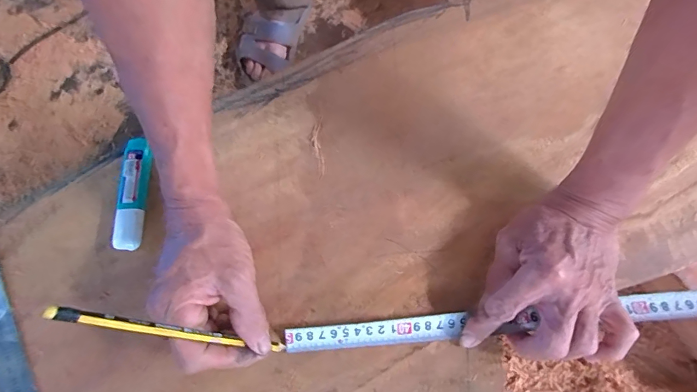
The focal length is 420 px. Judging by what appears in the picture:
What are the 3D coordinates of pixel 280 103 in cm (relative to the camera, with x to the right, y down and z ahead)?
(-6.8, -9.2, 42.4)

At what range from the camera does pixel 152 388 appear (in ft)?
1.146

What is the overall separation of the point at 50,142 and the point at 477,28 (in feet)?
2.633

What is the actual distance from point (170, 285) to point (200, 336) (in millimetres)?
42

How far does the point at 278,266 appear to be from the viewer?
37.8 cm

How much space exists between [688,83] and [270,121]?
32.7 centimetres

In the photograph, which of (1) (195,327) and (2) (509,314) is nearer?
(1) (195,327)

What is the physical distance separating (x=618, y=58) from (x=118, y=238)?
0.507 m

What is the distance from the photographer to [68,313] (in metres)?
0.234

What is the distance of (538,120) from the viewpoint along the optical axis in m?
0.415

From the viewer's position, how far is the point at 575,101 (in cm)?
41.5

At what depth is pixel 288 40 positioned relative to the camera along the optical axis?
0.838 m

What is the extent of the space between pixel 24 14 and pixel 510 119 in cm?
103.0

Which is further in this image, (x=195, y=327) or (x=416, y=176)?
(x=416, y=176)

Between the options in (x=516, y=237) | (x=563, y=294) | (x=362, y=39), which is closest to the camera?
(x=563, y=294)

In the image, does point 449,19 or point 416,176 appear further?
point 449,19

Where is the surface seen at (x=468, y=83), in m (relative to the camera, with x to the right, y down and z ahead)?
(0.121, -0.113, 0.426)

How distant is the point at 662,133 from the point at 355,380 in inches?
11.44

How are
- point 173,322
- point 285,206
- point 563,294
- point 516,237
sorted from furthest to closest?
point 285,206, point 516,237, point 563,294, point 173,322

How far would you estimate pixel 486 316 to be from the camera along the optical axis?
1.108 ft

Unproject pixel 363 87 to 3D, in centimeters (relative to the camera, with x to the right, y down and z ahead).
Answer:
(1.5, -10.8, 42.3)

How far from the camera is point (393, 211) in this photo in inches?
15.24

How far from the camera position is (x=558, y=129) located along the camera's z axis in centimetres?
41.0
